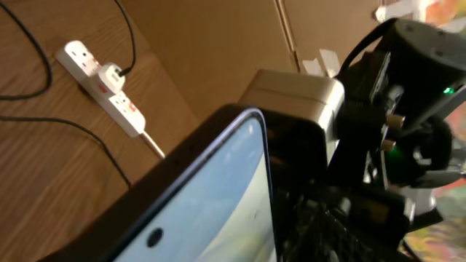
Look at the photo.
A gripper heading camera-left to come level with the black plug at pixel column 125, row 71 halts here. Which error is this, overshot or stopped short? Stopped short
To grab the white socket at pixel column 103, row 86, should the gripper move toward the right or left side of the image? Left
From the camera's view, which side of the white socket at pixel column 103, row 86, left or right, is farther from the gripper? Left
